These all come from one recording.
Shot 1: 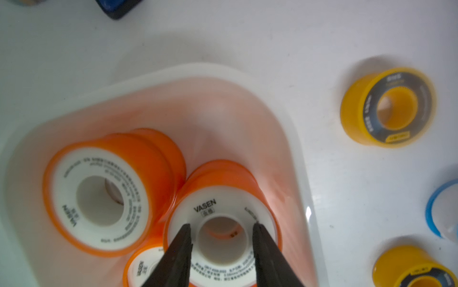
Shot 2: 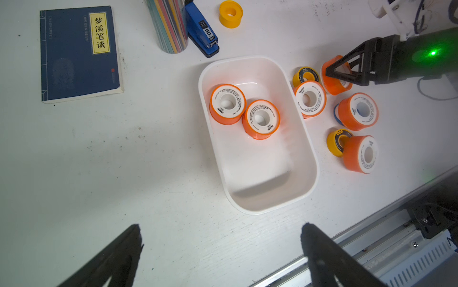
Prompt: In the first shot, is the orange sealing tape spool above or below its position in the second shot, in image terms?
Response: below

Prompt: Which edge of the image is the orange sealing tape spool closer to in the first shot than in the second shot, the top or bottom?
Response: bottom

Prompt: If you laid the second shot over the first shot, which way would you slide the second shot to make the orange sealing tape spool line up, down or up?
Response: down

